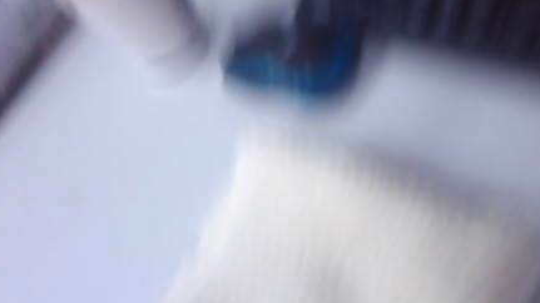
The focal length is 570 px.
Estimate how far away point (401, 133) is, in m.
0.32
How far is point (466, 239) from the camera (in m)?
0.24
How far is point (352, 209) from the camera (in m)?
0.26
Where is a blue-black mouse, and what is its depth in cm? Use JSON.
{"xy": [307, 63], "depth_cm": 33.3}
